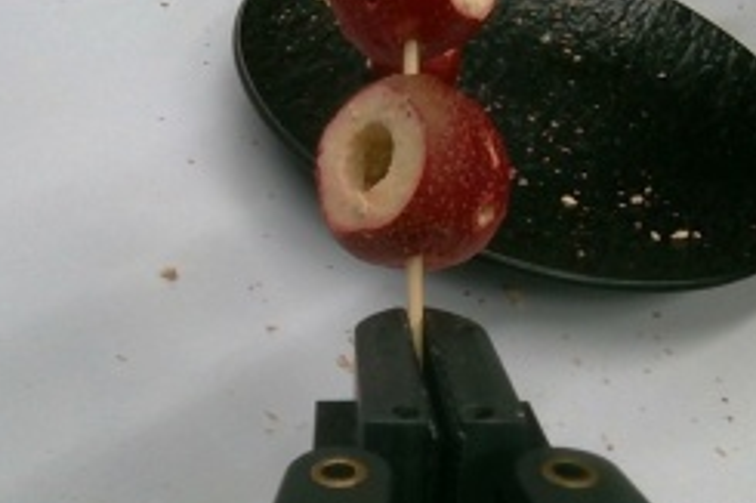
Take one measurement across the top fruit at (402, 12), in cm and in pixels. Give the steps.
Physical size ≈ 2.3 cm
Endpoints: (337, 12), (489, 12)
Size in the image = 489 − 337 = 152 px
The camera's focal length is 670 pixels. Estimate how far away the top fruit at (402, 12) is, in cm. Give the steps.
Depth = focal length × physical size / size in the image = 670 × 2.3 / 152 = 10.1 cm
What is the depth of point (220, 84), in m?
0.238
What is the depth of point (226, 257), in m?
0.188
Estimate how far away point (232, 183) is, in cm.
20.7
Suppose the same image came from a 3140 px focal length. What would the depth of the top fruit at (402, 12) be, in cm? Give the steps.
Depth = focal length × physical size / size in the image = 3140 × 2.3 / 152 = 47.5 cm
